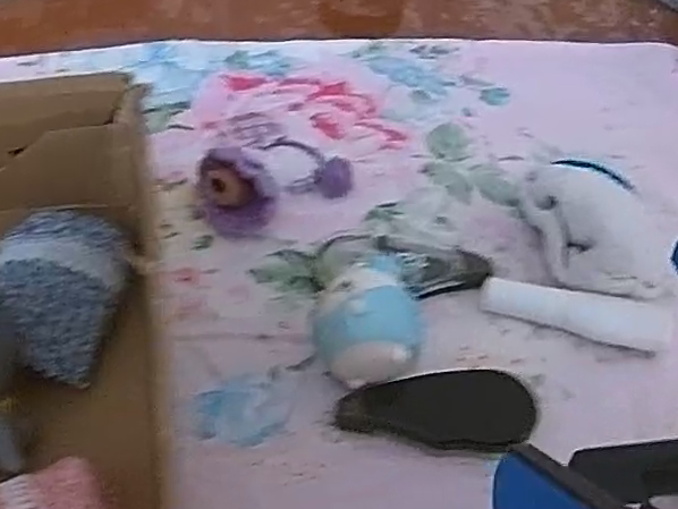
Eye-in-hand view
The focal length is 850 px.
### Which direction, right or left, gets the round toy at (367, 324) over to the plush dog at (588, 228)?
right

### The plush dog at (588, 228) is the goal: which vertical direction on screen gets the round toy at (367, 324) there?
up

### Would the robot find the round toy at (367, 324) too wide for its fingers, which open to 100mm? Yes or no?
no

